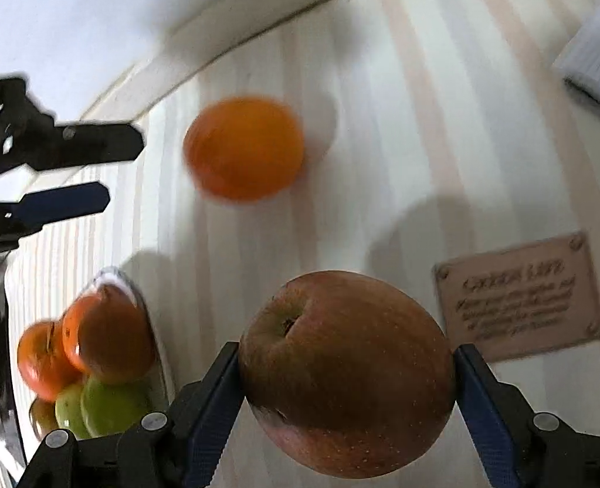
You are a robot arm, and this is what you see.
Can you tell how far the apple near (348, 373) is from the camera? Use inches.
3.3 inches
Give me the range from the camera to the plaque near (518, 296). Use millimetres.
134 millimetres
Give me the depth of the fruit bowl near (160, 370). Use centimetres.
22.1 centimetres
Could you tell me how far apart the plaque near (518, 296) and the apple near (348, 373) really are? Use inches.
3.8 inches
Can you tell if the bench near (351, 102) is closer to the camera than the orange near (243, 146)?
No
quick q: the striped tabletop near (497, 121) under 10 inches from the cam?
Yes
